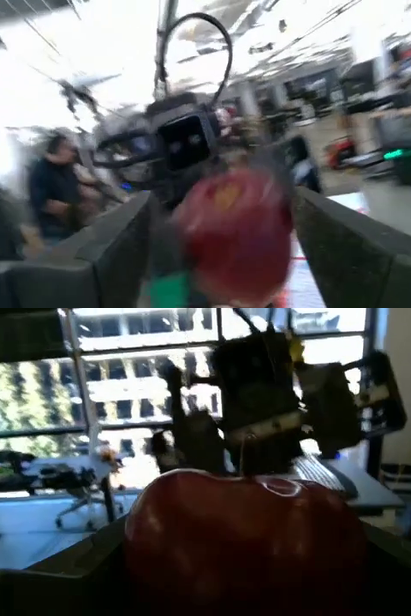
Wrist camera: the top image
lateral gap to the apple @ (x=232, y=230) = right: 1.0 centimeters
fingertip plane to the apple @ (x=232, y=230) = 2.8 centimeters
